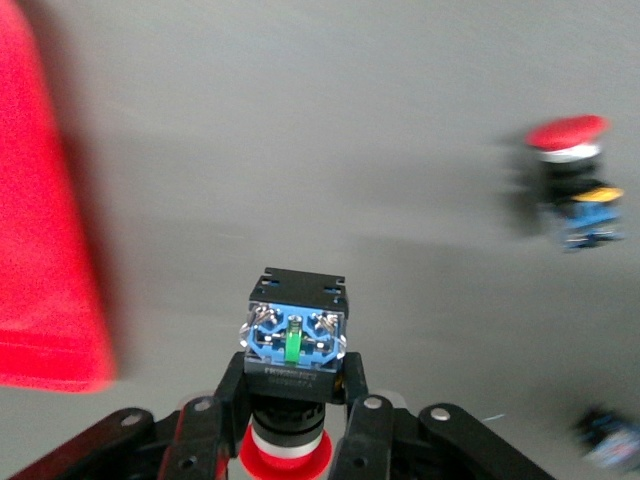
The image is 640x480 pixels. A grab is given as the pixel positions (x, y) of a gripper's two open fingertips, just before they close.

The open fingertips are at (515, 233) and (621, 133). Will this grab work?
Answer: Yes

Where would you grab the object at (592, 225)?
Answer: [[525, 199], [610, 169]]

